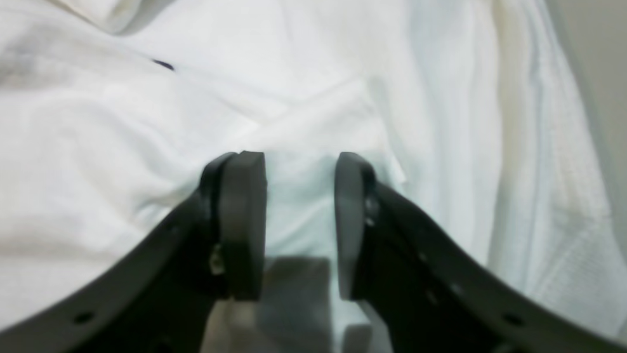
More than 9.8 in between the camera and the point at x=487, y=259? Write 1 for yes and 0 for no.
0

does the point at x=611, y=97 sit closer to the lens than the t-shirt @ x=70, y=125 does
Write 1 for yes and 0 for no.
0

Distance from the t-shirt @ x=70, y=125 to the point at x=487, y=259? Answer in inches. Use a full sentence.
A string stretched from the point at x=487, y=259 to the t-shirt @ x=70, y=125 would measure 6.0 in.

